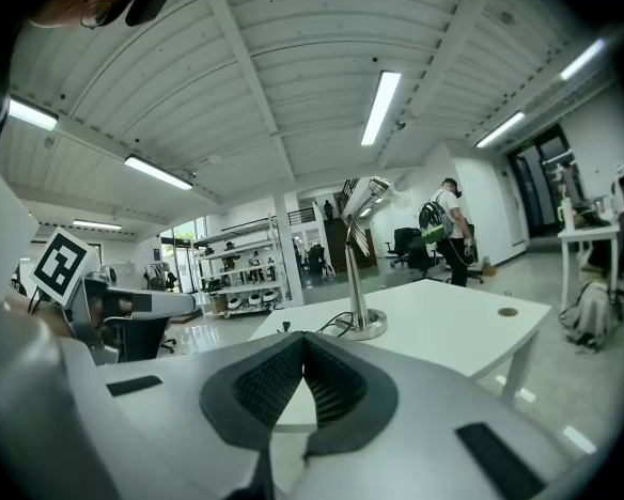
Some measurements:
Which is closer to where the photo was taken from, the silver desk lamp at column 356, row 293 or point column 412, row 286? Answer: the silver desk lamp at column 356, row 293
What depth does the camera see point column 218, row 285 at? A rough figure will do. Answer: 330 cm
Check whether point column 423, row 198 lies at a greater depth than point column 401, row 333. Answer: yes
